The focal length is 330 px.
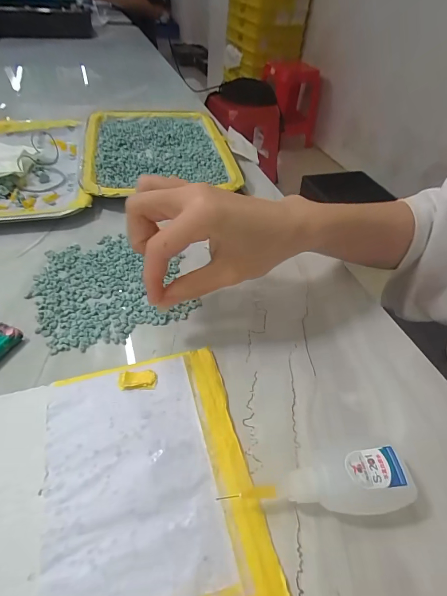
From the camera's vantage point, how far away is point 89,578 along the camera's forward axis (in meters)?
0.15

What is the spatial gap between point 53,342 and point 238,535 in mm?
175

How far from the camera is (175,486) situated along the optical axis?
179mm

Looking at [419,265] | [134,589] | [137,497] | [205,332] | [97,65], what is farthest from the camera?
[97,65]

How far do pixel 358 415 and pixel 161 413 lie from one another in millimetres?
131

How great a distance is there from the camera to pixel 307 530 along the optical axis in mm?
172

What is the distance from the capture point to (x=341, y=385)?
23.4 cm

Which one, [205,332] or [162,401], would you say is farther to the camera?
[205,332]

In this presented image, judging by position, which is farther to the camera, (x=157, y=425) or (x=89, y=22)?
(x=89, y=22)

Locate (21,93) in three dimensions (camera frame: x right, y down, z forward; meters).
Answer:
(-0.730, -0.736, 1.177)

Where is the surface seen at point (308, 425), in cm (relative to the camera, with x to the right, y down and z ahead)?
(5.5, 8.3, 21.1)

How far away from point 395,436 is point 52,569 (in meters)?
0.20

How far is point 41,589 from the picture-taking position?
0.484 feet

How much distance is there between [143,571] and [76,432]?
0.08 m

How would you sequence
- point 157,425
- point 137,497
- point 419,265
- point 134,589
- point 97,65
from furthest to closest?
point 97,65
point 419,265
point 157,425
point 137,497
point 134,589

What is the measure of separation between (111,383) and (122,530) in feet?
0.27

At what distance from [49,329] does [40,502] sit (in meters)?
0.12

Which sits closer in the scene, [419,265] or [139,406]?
[139,406]

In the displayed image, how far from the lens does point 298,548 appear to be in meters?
0.17

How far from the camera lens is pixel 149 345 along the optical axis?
0.25 metres

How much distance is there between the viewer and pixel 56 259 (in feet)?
0.99

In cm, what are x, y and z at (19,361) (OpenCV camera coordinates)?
(-14.4, 4.5, 23.1)

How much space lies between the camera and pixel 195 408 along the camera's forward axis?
20.9 cm
